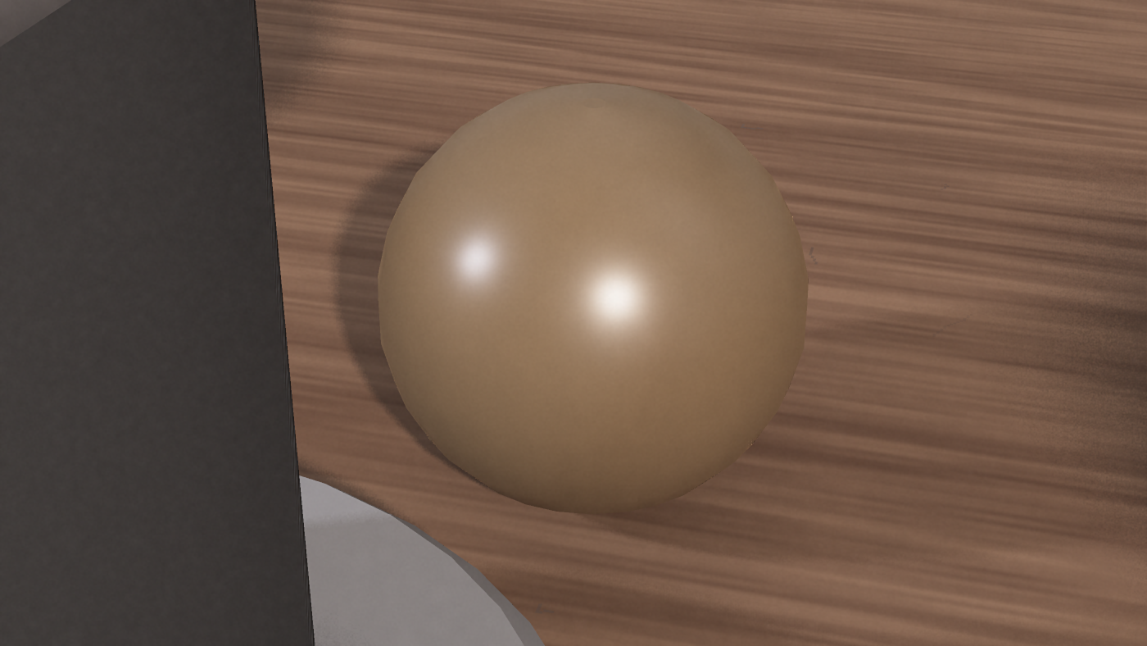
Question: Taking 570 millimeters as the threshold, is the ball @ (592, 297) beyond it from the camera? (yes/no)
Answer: no

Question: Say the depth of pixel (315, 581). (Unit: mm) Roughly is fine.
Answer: approx. 241 millimeters

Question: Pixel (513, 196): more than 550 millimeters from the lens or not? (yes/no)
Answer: no

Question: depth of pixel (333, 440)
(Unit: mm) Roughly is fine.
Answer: approx. 327 millimeters

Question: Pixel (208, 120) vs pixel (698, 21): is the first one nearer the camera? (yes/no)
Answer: yes

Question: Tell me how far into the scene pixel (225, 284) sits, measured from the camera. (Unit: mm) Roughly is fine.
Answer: approx. 161 millimeters

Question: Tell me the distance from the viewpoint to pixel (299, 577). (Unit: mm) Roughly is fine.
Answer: approx. 187 millimeters

